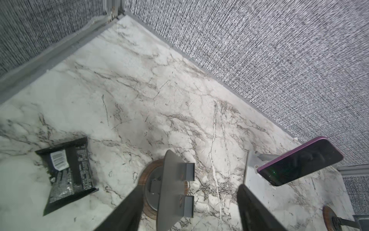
nearer of the spot at 67,60 and the black packet @ 67,169:
the black packet @ 67,169
closest between the purple-edged phone @ 299,162 and the spot at 86,188:
the spot at 86,188
extra depth of the spot at 120,20 over the spot at 305,159:
7 cm
depth of the spot at 49,206:
16 cm
the spot at 80,159 z-depth:
18 cm
the spot at 80,68 camera range:
25 cm
measured distance the purple-edged phone @ 299,162 to the black packet @ 67,169:
41 cm
